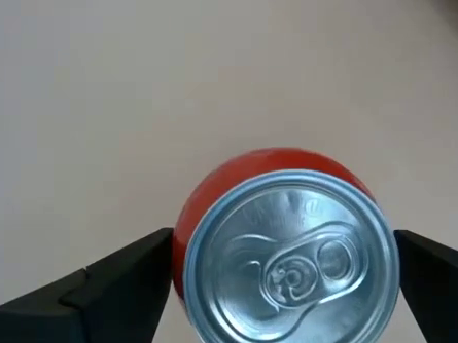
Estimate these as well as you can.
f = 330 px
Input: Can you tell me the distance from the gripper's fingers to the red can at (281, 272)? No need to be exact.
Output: 0.02 meters
